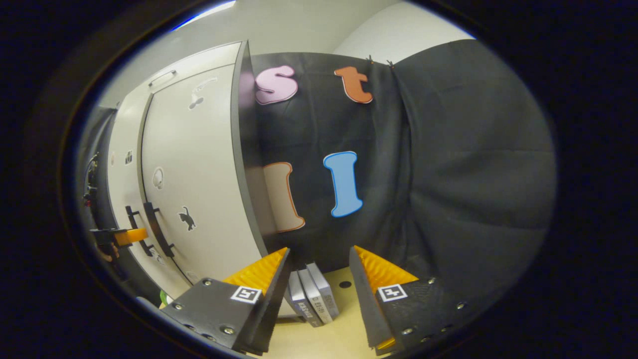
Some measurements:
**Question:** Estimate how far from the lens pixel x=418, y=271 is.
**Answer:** Around 25.0 centimeters

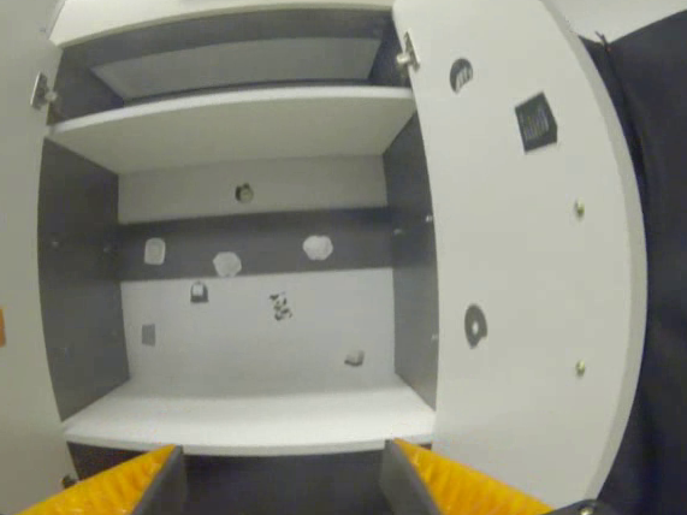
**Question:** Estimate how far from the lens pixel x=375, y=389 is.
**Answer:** Around 60.5 centimeters

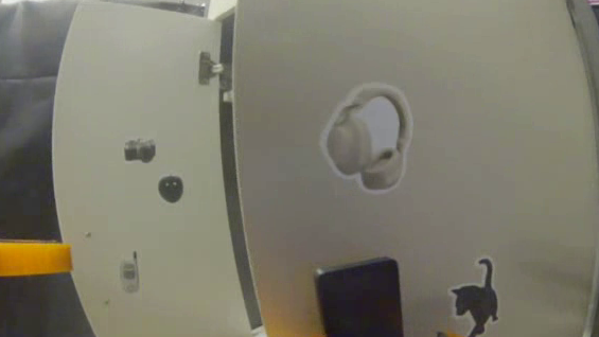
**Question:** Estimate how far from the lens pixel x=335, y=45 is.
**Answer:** Around 13.8 centimeters

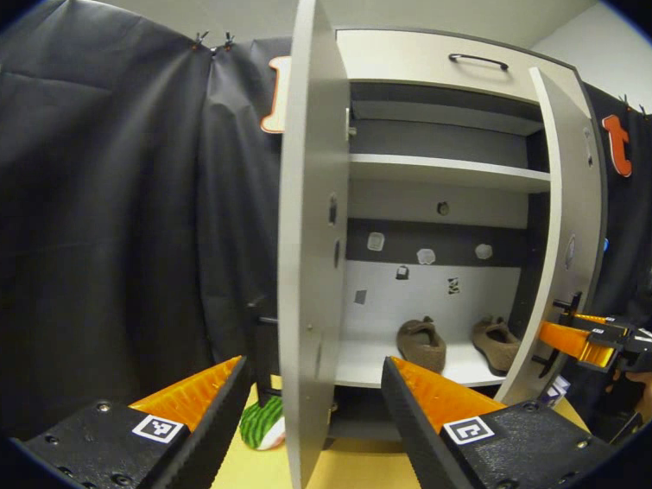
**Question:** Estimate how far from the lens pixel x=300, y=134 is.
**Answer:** Around 15.6 centimeters

